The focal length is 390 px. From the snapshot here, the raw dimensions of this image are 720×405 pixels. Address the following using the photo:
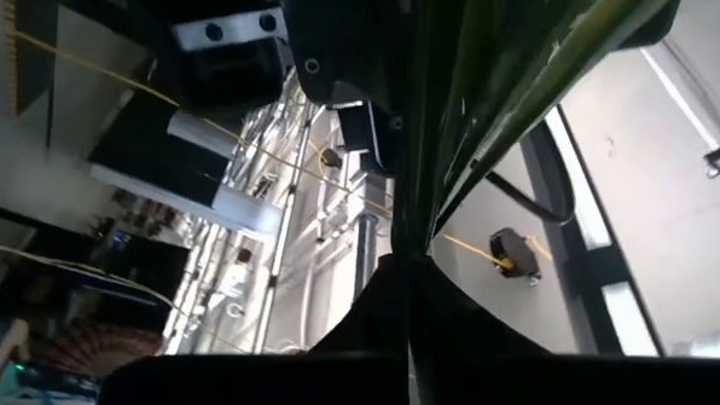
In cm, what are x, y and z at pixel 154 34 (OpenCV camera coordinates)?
(-7.2, -5.8, 13.7)

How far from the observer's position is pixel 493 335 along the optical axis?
0.063m

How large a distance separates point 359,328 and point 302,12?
0.100 m

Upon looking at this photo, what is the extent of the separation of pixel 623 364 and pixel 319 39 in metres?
0.122

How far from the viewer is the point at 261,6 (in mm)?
130

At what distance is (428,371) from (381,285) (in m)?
0.020

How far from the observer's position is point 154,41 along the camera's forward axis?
5.43 inches

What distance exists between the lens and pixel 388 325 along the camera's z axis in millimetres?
66

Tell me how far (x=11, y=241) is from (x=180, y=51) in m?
3.710

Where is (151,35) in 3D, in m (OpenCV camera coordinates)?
(-0.072, -0.058, 0.137)

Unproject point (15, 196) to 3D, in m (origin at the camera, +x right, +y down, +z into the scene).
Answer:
(-2.617, -0.045, 2.993)

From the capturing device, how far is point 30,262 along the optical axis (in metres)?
2.879

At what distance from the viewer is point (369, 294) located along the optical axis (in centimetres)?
8.0

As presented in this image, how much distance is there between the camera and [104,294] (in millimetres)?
2905

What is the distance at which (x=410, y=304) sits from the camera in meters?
0.084

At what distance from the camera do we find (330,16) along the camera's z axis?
0.411ft
